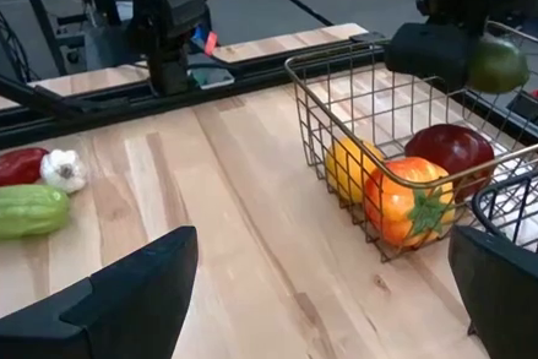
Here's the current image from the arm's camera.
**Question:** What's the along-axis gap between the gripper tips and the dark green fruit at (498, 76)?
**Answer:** 29.3 centimeters

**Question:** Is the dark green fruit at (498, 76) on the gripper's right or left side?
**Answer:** Right

